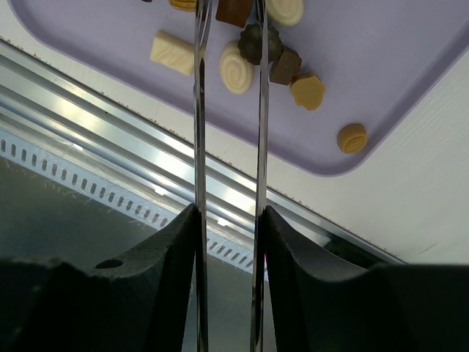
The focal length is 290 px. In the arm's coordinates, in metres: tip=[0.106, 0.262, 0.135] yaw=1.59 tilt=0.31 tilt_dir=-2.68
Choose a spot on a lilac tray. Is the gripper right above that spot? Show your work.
Lilac tray: at (378, 53)
Going straight down, the gripper lands at: (251, 118)
Offset right in the image ≈ 0.091 m
Offset up in the image ≈ 0.058 m
Image right, in the arm's axes = (cos(yaw), sin(yaw)) = (cos(1.59), sin(1.59)) = (-0.019, 1.000)
Image up, in the arm's axes = (-sin(yaw), cos(yaw)) = (-1.000, -0.019)
Move = offset right · image right + offset up · image up = 0.091 · (-0.019, 1.000) + 0.058 · (-1.000, -0.019) = (-0.060, 0.090) m
Target = tip + move = (0.106, 0.262) + (-0.060, 0.090) = (0.046, 0.352) m
Length of the move = √((-0.060)² + 0.090²) = 0.108 m
Lined up (within 0.02 m)? 0.108 ≥ 0.02, so no
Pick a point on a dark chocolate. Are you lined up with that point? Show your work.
Dark chocolate: at (250, 44)
Going straight down, the gripper lands at: (251, 118)
Offset right in the image ≈ -0.002 m
Offset up in the image ≈ 0.064 m
Image right, in the arm's axes = (cos(yaw), sin(yaw)) = (cos(1.59), sin(1.59)) = (-0.019, 1.000)
Image up, in the arm's axes = (-sin(yaw), cos(yaw)) = (-1.000, -0.019)
Move = offset right · image right + offset up · image up = -0.002 · (-0.019, 1.000) + 0.064 · (-1.000, -0.019) = (-0.064, -0.003) m
Target = tip + move = (0.106, 0.262) + (-0.064, -0.003) = (0.042, 0.259) m
Length of the move = √((-0.064)² + (-0.003)²) = 0.064 m
Lined up (within 0.02 m)? 0.064 ≥ 0.02, so no
